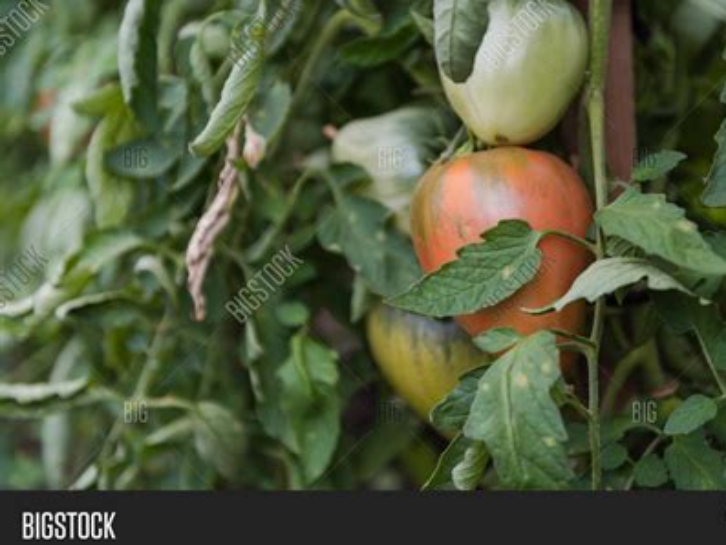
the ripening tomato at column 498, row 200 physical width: 0.080 m
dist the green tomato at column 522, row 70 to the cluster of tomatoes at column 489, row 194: 0.049 m
